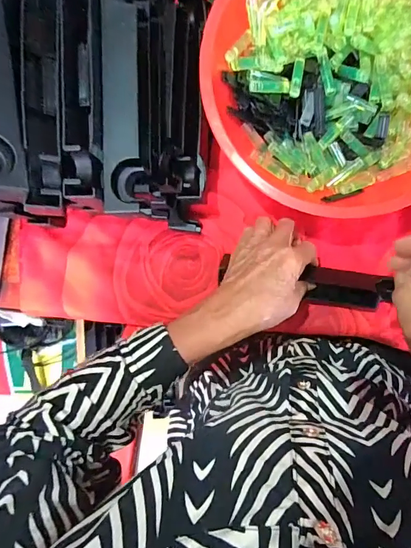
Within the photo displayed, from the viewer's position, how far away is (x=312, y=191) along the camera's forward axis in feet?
1.18

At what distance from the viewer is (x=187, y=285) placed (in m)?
0.42

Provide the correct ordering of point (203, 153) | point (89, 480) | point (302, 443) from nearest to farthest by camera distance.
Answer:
point (302, 443)
point (89, 480)
point (203, 153)

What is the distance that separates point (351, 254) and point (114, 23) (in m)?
0.28

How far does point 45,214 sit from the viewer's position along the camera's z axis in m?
0.41

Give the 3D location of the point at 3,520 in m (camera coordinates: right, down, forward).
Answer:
(-0.120, 0.152, 0.239)

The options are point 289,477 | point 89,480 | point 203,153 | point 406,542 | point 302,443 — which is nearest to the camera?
point 406,542

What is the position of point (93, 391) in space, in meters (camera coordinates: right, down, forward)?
(-0.085, 0.094, 0.305)

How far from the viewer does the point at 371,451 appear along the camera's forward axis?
0.755ft

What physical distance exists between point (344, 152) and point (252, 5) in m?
0.15

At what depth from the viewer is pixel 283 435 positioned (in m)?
0.25

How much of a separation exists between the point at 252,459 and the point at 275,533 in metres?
0.05

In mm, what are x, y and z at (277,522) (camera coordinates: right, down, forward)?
(37, 129, 181)

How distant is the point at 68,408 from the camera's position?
300mm

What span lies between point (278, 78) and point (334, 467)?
13.45 inches

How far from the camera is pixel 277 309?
314 millimetres

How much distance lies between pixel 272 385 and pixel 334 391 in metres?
0.06

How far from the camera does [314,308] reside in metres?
0.39

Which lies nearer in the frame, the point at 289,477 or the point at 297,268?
the point at 289,477

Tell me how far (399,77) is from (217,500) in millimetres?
379

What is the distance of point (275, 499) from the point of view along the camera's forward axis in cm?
19.4

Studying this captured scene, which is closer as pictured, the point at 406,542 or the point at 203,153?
the point at 406,542

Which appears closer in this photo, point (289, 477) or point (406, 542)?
point (406, 542)
